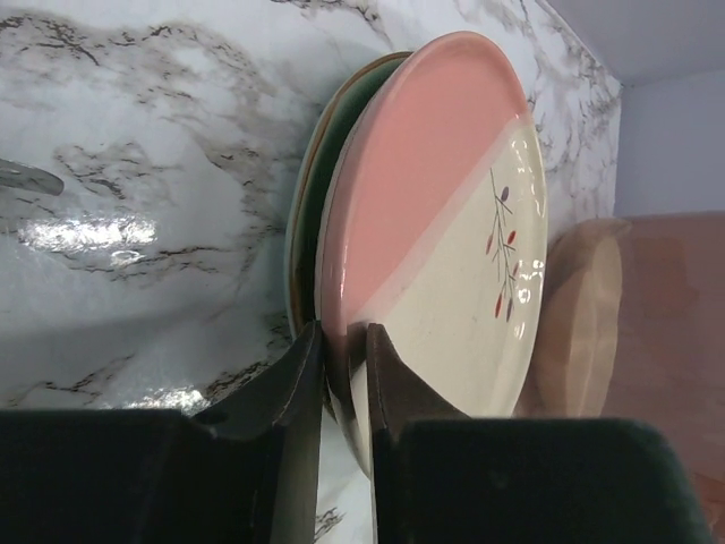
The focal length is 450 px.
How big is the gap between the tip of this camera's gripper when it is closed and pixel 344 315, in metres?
0.018

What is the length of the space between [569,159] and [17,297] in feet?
1.543

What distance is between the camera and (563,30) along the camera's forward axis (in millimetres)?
409

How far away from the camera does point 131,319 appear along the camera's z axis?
0.141 metres

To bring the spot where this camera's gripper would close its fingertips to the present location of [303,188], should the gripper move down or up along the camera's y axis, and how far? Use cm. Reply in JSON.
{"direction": "up", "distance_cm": 5.0}

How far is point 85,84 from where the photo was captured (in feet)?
0.412

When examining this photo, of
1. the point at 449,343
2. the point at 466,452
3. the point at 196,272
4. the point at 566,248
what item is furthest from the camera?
the point at 566,248

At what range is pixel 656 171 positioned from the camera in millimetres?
620

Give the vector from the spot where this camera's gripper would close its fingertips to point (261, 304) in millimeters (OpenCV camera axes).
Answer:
(-36, -8, 30)

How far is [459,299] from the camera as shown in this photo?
23.4 cm

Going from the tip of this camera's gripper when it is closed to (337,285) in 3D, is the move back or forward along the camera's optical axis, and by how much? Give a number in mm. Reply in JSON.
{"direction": "back", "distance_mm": 20}

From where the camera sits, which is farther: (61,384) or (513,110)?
(513,110)

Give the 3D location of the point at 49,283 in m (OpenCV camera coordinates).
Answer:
(-0.089, 0.002, 0.123)

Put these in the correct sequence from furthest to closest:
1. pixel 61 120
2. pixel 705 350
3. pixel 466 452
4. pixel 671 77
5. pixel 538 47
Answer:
pixel 671 77, pixel 705 350, pixel 538 47, pixel 61 120, pixel 466 452

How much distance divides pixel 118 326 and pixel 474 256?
0.173 m

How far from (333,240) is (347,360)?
1.41 inches

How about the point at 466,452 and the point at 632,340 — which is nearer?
the point at 466,452

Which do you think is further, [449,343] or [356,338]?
[449,343]

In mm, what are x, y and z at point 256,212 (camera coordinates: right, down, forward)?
(-43, -25, 174)

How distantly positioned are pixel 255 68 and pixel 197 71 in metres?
0.025

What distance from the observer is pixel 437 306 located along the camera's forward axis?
0.709 ft

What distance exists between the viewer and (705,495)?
279mm

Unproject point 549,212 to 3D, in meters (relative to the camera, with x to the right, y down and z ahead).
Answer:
(0.177, -0.062, 0.425)

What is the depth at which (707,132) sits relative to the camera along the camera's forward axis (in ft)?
1.925

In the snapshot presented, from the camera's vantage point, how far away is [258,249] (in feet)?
0.579

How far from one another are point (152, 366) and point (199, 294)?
0.095 feet

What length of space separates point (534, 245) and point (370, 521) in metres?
0.198
